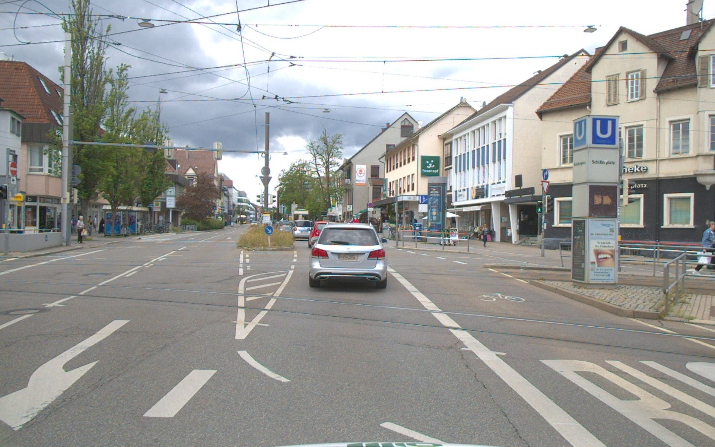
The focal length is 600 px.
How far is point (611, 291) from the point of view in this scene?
1307cm

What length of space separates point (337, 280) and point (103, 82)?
3813 cm

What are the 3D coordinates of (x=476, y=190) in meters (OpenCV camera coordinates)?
(9.79, -2.47, 52.15)

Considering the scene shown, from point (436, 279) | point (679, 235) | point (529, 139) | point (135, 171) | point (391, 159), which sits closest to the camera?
point (436, 279)

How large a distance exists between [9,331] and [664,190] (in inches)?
1308

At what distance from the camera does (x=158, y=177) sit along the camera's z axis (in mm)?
62903

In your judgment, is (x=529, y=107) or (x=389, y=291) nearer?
(x=389, y=291)

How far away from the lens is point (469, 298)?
42.3ft

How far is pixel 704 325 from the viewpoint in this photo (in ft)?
32.2

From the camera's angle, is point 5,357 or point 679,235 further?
point 679,235

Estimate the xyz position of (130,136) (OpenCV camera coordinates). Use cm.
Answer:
(-2010, -687, 5188)

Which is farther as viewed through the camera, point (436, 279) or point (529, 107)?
point (529, 107)

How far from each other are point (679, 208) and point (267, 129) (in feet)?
79.7

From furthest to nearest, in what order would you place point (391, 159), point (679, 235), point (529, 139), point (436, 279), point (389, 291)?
1. point (391, 159)
2. point (529, 139)
3. point (679, 235)
4. point (436, 279)
5. point (389, 291)

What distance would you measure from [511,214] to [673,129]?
526 inches

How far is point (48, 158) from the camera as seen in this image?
48.9 m

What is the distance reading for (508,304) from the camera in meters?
12.1

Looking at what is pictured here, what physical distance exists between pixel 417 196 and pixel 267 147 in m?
24.4

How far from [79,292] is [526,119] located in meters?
38.2

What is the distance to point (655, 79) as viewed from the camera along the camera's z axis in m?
33.9

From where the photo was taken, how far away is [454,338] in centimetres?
827

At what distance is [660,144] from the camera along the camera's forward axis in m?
33.7

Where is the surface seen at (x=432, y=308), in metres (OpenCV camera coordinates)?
(1.31, 1.60, 11.34)
